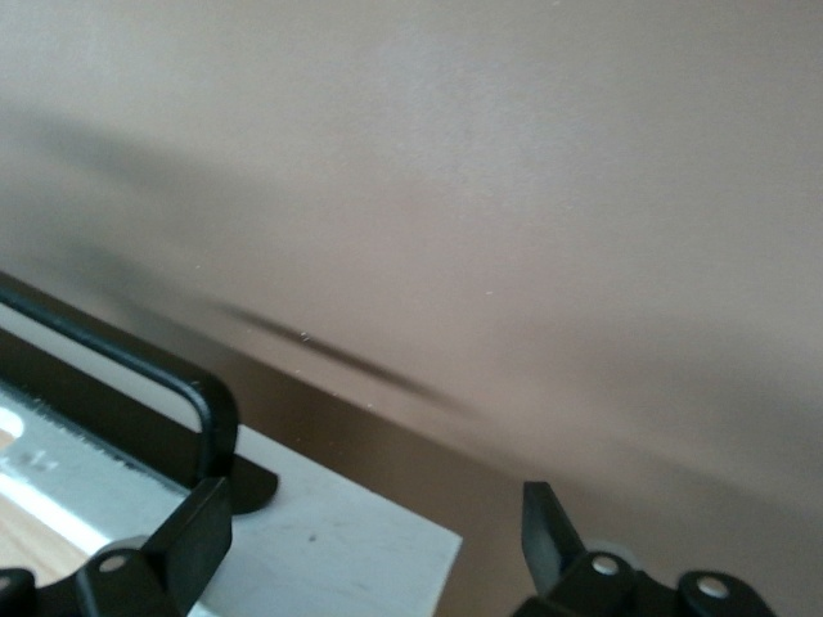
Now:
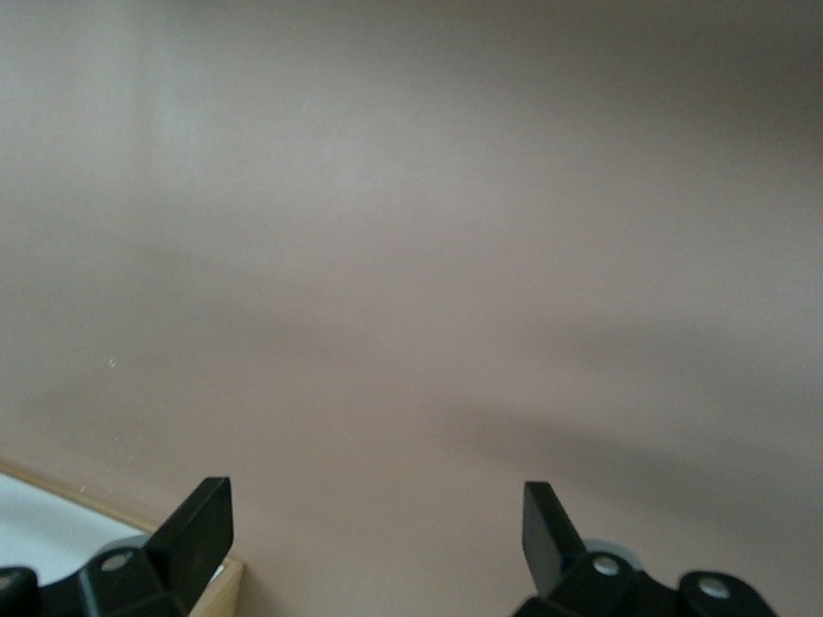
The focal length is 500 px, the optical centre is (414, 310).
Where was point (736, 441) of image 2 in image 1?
out of view
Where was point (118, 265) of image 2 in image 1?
[330, 198]
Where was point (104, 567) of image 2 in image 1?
on the gripper
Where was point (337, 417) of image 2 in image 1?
[660, 459]
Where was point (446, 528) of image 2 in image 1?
out of view
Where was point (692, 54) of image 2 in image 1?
out of view
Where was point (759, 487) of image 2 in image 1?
out of view
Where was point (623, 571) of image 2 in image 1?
on the gripper
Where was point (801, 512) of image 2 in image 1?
out of view
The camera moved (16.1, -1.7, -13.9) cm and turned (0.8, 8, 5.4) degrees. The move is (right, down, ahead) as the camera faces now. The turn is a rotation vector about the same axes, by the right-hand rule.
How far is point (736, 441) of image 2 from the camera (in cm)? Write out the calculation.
Match in image 1: out of view, so can't triangulate
Depth ~ 34.7 cm
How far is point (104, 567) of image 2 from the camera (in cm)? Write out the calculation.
Match in image 1: it moves with the camera, so can't triangulate
Depth ~ 10.3 cm
